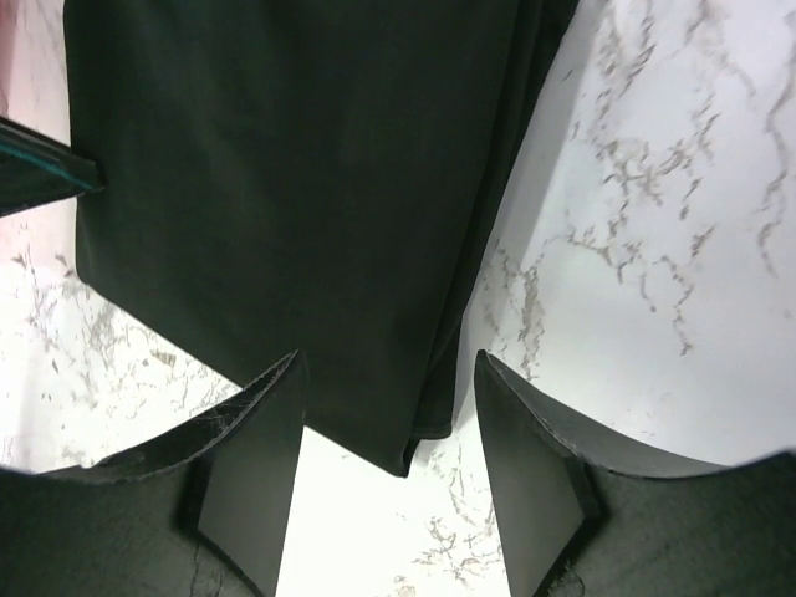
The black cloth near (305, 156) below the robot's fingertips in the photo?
No.

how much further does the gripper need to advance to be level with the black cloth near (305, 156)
That'd be 9.6 cm.

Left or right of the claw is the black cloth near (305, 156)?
Left for the black cloth near (305, 156).

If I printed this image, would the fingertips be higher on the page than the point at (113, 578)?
Yes.

